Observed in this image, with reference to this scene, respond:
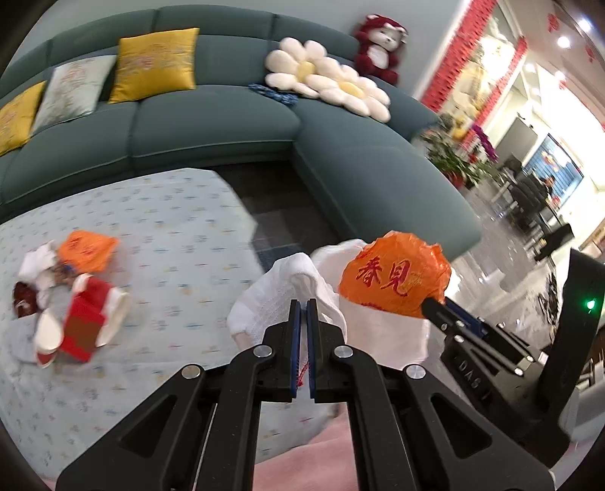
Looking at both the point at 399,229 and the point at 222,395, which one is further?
the point at 399,229

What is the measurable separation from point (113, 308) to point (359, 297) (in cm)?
30.7

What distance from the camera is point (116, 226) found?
321 mm

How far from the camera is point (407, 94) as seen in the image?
129.4 centimetres

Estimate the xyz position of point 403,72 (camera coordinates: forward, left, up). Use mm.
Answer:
(1325, -787, 1358)

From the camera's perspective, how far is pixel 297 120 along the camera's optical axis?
2.997ft

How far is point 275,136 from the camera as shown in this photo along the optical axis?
34.72 inches

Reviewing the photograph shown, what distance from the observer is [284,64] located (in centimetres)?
103.8

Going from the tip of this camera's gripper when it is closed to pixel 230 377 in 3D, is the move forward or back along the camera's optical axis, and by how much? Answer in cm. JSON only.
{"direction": "back", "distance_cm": 6.8}

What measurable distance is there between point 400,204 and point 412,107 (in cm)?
101.8

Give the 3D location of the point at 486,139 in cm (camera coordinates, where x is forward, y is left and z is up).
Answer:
(149.0, -170.1, 98.6)

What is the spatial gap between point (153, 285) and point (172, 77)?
3.308ft

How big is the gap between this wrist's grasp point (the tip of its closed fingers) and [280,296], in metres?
0.014

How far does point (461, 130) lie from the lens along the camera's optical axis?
6.236 ft

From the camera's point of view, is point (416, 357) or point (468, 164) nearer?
point (416, 357)

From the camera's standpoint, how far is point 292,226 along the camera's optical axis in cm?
105.9

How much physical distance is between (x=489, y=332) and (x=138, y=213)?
1.749 ft

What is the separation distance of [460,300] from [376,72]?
5.668 ft

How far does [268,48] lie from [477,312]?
6.898 feet

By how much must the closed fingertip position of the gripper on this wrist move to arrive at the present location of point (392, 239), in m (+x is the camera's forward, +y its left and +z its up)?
(0.096, -0.092, 0.041)

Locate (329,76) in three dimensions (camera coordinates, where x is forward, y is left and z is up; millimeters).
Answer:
(1143, -157, 1026)

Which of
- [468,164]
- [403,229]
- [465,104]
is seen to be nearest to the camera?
[403,229]

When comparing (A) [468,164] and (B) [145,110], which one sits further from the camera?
(A) [468,164]

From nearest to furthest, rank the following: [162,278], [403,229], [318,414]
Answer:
[318,414], [162,278], [403,229]

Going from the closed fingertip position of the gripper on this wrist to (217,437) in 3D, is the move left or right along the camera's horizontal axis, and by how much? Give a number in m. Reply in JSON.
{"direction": "left", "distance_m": 0.021}

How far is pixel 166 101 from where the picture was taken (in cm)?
71.7

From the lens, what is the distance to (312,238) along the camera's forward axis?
3.426ft
